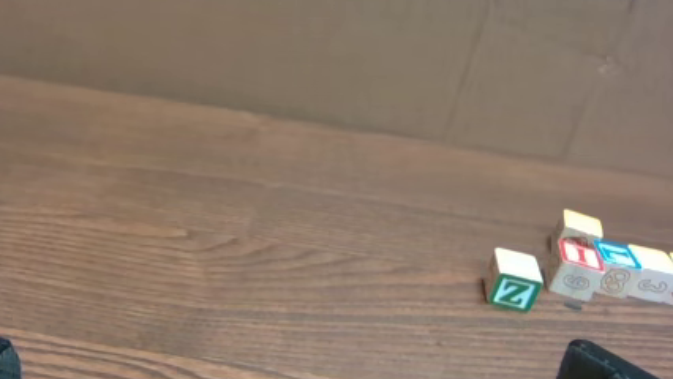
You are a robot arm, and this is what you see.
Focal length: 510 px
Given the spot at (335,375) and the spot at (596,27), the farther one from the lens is the spot at (596,27).
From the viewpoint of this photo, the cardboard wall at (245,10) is 55.6 cm away.
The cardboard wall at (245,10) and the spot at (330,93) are 13.5 cm apart.
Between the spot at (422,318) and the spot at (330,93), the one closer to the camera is the spot at (422,318).
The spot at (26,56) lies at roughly 57.7 cm from the camera.
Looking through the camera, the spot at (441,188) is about 53.4 cm away.
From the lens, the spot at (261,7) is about 55.5 cm away.
